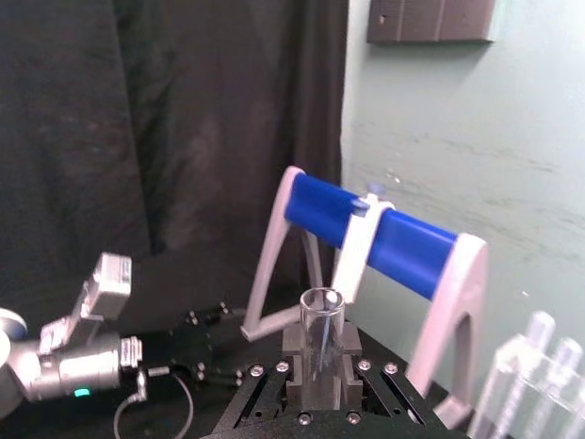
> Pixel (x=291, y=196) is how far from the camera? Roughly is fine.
536 millimetres
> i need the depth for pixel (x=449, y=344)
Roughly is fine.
840 millimetres
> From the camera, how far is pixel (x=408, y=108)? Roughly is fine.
786 millimetres
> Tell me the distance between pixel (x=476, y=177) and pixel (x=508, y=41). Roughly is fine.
236 millimetres
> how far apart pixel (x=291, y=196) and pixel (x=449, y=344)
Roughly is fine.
568 millimetres
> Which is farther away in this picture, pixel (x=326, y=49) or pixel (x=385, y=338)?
pixel (x=385, y=338)
